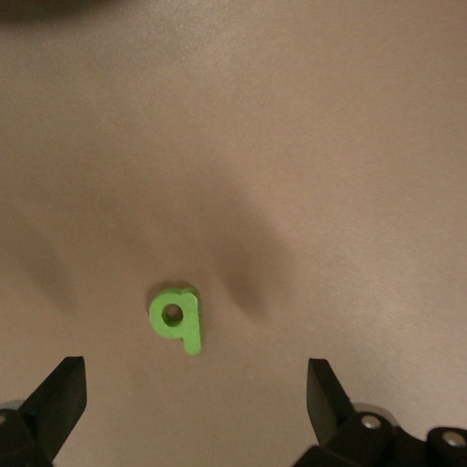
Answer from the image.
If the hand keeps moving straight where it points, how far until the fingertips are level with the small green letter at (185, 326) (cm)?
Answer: 2.0 centimeters.
